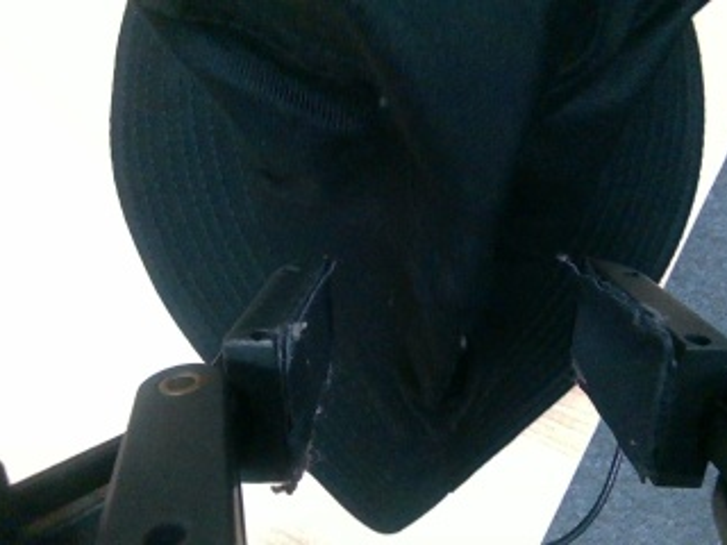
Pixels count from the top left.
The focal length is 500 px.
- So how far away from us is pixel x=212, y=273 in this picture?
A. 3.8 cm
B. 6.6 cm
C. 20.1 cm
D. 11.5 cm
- C.
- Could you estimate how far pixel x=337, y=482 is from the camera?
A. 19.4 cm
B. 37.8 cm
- A.
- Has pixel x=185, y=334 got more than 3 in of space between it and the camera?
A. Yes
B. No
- A.
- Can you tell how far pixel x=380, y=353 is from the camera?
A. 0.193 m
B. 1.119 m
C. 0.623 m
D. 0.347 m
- A.
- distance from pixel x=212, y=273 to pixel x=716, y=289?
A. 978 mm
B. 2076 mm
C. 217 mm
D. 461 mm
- A.
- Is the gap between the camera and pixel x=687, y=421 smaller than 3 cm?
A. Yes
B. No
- B.
